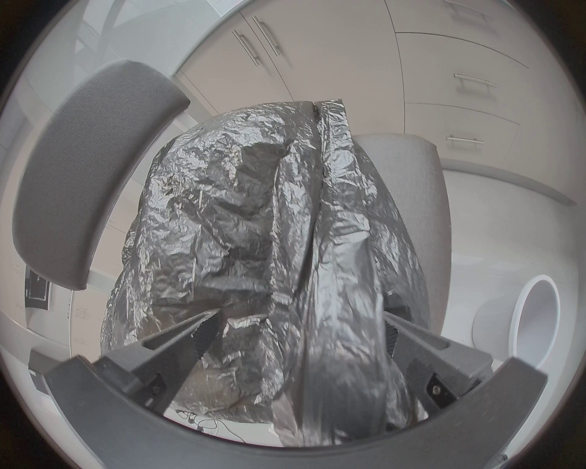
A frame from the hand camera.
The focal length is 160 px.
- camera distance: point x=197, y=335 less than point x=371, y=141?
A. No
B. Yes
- B. Yes
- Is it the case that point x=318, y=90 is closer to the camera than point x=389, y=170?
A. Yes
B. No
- B. No
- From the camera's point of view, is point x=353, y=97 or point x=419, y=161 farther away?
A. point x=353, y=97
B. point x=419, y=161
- A. point x=353, y=97
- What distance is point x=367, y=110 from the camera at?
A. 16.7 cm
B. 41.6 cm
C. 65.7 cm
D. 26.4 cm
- B. 41.6 cm
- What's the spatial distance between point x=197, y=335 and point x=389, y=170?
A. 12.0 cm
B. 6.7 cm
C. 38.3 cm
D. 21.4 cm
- D. 21.4 cm
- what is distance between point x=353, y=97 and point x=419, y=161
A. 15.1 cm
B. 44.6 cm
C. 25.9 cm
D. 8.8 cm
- B. 44.6 cm
